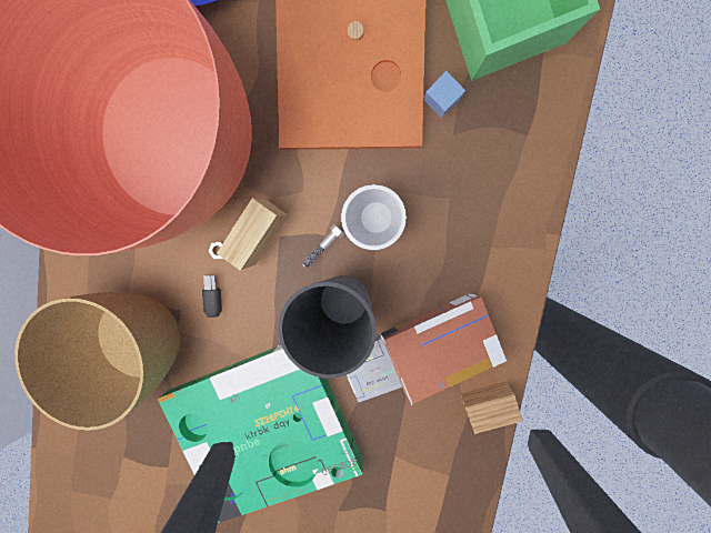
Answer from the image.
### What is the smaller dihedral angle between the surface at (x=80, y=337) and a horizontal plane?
About 75 degrees.

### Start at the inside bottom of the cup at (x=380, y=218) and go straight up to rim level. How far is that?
About 6 cm.

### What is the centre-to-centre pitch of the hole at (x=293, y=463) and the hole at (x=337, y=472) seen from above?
About 5 cm.

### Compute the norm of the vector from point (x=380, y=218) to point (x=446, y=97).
About 12 cm.

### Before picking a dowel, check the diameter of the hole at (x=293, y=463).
About 5 cm.

